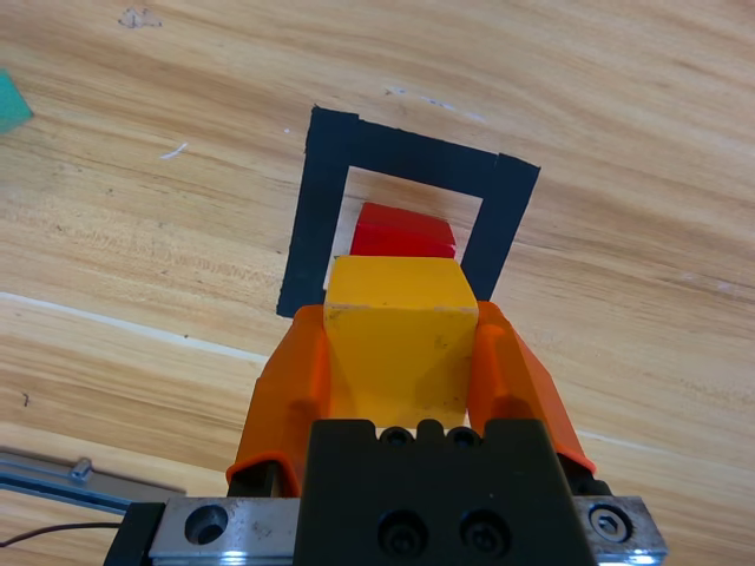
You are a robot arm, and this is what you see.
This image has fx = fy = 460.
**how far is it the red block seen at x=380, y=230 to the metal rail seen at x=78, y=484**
25.6 cm

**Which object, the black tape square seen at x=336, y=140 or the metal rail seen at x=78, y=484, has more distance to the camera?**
the metal rail

